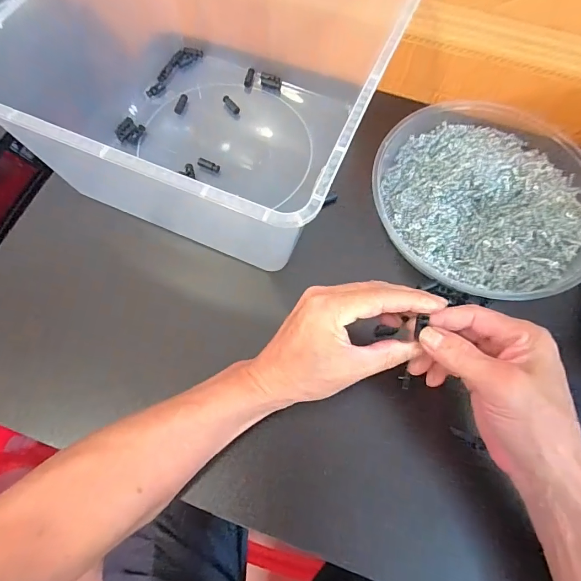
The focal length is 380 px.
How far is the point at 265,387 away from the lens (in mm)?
283

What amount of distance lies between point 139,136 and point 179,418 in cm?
32.8

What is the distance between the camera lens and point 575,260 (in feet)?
1.281

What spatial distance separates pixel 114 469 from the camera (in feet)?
0.863

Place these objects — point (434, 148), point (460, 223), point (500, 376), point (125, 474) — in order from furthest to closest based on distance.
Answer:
point (434, 148) > point (460, 223) > point (125, 474) > point (500, 376)

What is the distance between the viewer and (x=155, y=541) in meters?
0.445

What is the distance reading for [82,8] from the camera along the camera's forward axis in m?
0.426

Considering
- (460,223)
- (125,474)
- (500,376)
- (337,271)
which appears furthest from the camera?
(337,271)

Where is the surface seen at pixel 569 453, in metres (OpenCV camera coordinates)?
(0.170, 0.100, 0.236)

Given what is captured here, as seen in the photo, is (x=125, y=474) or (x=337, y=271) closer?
(x=125, y=474)

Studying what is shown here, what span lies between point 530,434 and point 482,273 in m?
0.172

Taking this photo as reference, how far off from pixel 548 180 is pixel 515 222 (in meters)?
0.084

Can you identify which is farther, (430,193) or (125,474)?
(430,193)

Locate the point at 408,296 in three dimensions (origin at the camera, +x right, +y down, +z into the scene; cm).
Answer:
(8.1, 0.4, 26.5)

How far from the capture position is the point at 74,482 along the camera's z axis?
0.256m

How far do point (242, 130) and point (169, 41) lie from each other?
0.160 meters

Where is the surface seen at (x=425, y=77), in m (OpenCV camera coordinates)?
(0.161, -0.255, 0.458)

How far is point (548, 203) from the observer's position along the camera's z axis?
0.374 m

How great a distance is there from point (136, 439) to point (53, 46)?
0.445 meters

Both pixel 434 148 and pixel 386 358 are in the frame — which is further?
pixel 434 148

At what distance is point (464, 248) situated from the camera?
378 millimetres

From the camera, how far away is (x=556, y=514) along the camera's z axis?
0.812 ft

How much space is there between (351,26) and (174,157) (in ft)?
0.802
